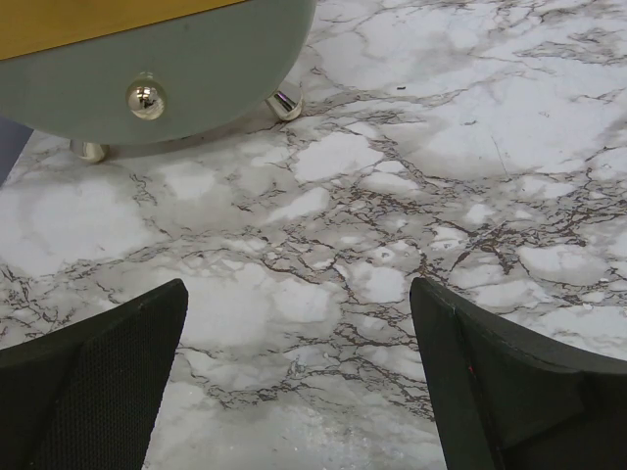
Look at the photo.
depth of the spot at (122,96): 22.9 cm
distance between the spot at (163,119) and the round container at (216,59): 5.7 cm
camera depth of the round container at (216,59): 21.8 cm
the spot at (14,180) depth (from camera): 30.1 cm
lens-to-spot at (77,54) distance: 20.3 cm
